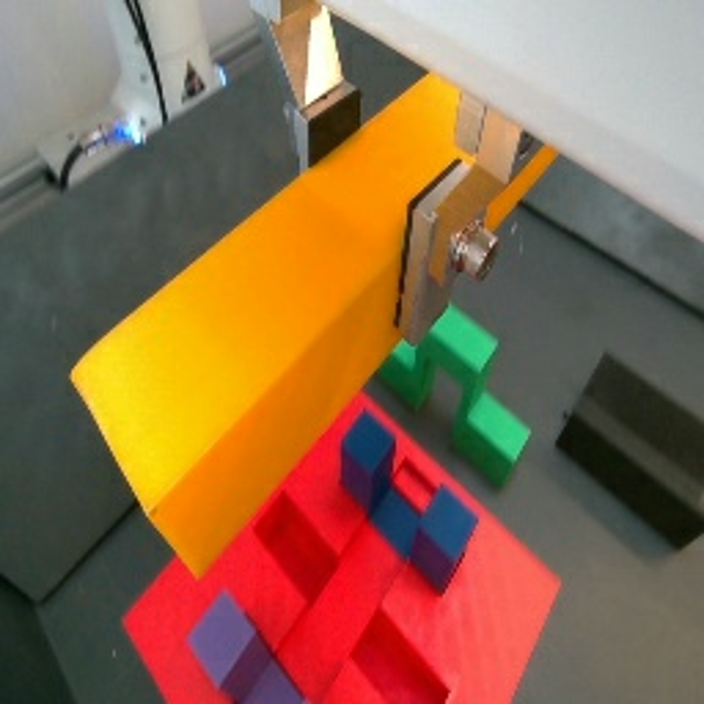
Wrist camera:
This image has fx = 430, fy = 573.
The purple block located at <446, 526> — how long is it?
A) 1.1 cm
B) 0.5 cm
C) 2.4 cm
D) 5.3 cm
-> D
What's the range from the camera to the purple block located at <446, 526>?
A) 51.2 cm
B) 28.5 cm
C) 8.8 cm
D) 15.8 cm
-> B
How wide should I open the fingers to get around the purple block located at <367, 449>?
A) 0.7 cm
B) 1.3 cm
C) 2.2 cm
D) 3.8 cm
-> D
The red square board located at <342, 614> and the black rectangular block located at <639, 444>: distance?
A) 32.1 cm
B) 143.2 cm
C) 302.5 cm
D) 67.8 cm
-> A
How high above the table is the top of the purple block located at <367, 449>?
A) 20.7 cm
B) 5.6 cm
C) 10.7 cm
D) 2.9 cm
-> C
